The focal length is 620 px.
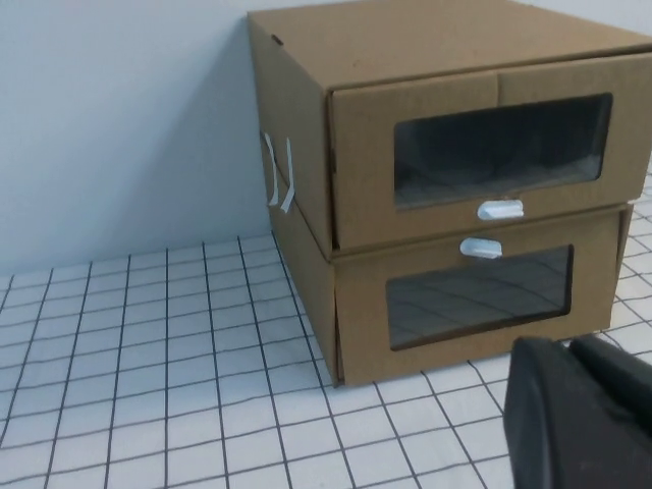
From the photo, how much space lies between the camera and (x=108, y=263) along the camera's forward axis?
0.78m

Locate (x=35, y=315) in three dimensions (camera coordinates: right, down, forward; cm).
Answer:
(-32.3, 7.1, 69.0)

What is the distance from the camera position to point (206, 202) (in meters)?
0.79

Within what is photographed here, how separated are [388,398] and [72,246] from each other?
0.46 m

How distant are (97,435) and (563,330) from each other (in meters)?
0.43

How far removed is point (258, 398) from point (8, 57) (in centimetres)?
44.9

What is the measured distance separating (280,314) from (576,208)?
313 mm

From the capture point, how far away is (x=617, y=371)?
0.10 m

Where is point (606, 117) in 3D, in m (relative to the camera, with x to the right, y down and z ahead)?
(0.216, -0.103, 0.485)

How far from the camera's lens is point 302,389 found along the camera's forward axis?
563 millimetres

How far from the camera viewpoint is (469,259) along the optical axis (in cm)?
52.2

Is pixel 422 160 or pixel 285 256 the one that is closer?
pixel 422 160

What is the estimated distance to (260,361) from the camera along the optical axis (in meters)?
0.60

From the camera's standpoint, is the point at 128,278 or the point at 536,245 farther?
the point at 128,278

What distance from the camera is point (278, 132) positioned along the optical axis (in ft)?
2.04

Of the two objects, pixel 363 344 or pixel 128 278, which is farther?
pixel 128 278

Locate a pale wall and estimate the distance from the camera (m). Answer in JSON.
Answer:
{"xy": [121, 122], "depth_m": 0.723}

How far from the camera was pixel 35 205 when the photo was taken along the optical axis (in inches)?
29.19
